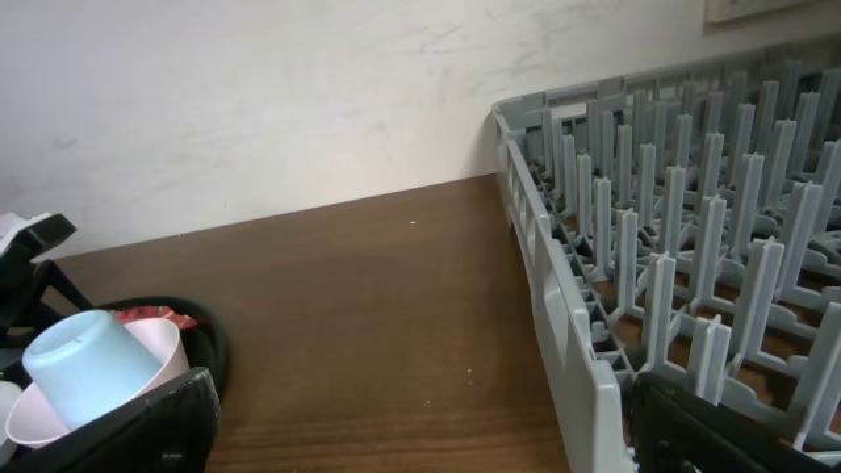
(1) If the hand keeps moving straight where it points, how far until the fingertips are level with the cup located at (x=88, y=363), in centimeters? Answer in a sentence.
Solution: In the gripper's forward direction, the gap from the tips to the cup located at (x=88, y=363) measures 16.0 cm.
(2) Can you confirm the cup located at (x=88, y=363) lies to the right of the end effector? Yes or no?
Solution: No.
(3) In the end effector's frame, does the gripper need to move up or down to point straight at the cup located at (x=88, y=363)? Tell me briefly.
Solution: The gripper should go down.
